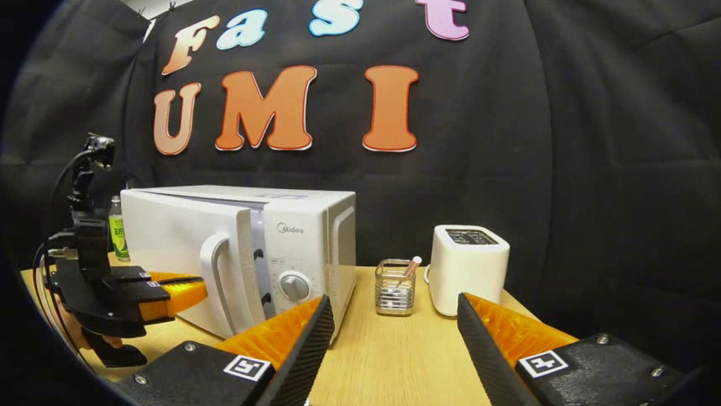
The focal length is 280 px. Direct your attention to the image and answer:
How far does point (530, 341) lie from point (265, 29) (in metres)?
1.102

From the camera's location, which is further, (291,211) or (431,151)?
(431,151)

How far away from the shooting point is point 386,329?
41.9 cm

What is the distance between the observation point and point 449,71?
2.290ft

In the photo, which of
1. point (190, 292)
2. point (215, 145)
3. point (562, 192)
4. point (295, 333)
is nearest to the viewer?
point (295, 333)

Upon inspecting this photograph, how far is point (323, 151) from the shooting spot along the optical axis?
0.759 metres

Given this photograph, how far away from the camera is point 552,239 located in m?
0.657

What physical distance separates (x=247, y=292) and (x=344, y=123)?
1.987 feet

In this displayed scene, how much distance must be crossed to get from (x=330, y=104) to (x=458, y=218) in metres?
0.542

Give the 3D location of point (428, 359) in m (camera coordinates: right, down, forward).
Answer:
(0.090, 0.264, 0.320)

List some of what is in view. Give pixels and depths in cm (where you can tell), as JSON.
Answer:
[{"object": "control panel", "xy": [293, 274], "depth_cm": 32.9}, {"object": "wire cup", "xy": [396, 287]}, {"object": "white toaster", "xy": [468, 265], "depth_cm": 40.1}, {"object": "white microwave", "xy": [310, 232], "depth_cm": 31.8}, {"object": "wooden table", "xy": [389, 375], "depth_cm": 29.2}]

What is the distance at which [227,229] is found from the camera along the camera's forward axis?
272 mm

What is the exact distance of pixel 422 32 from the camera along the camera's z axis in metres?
0.690

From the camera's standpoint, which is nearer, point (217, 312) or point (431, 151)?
point (217, 312)

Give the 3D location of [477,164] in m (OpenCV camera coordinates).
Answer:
(0.342, -0.125, 0.722)

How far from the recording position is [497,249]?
387 mm

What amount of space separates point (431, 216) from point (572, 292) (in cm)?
51.9

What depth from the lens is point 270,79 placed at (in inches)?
29.38
